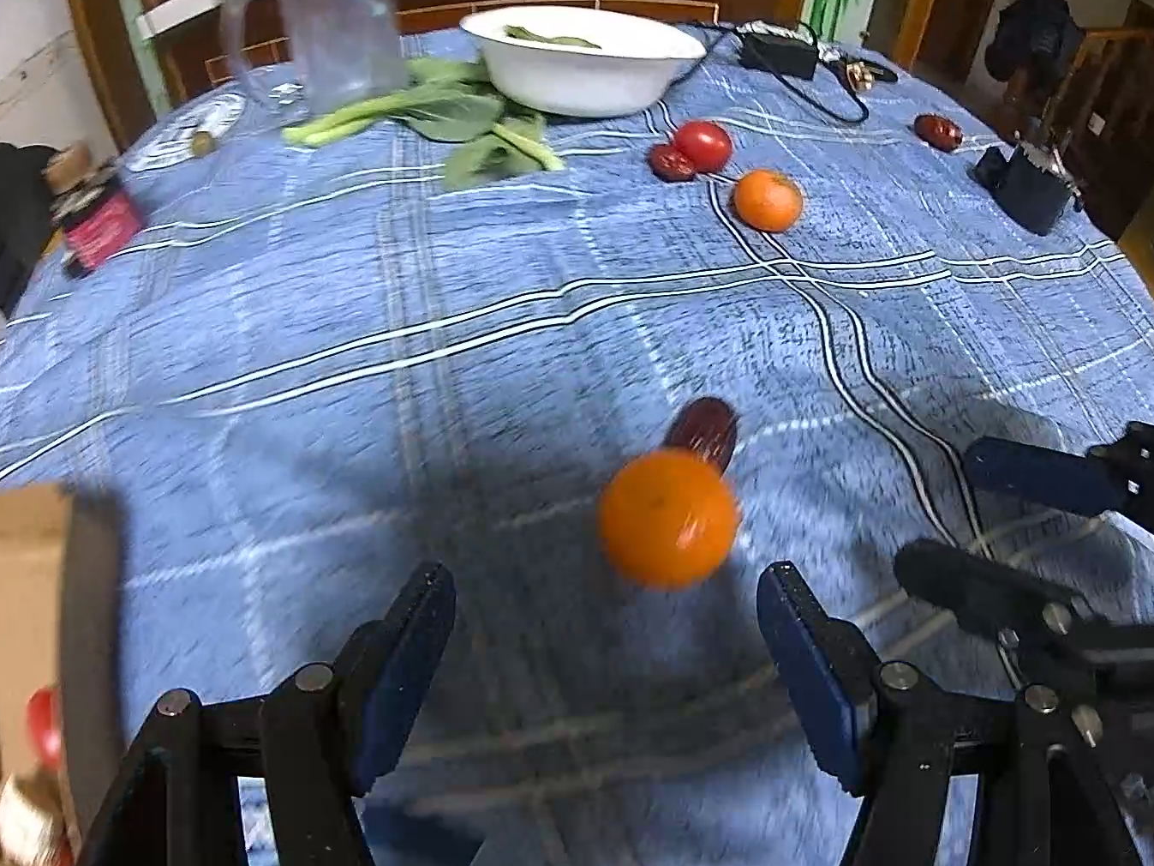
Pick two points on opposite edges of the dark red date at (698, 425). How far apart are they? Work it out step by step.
Real span ≈ 2.0 cm
Edges: (675, 415), (736, 442)
Span in the image = √((736 − 675)² + (442 − 415)²) = 67 px
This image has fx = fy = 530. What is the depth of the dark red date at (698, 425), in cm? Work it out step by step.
Depth = focal length × real span ÷ span in the image = 530 × 2.0 ÷ 67 = 15.8 cm
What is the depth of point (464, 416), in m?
0.167
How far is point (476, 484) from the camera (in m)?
0.154
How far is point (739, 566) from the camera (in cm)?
14.5
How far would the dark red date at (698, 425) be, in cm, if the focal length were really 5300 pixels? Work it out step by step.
Depth = focal length × real span ÷ span in the image = 5300 × 2.0 ÷ 67 = 158.2 cm
